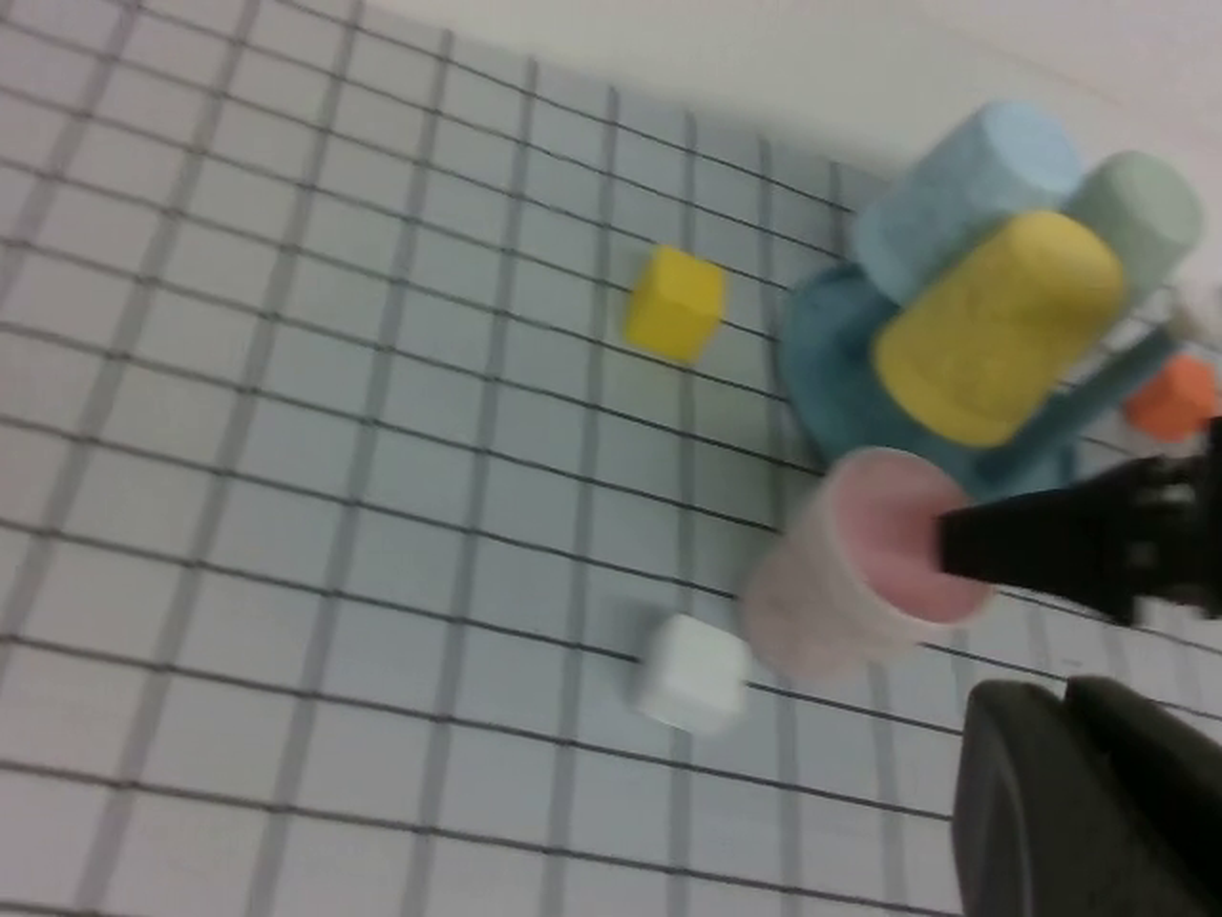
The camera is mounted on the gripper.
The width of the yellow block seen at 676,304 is 4.6 cm.
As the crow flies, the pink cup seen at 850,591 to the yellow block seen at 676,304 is 20.0 cm.
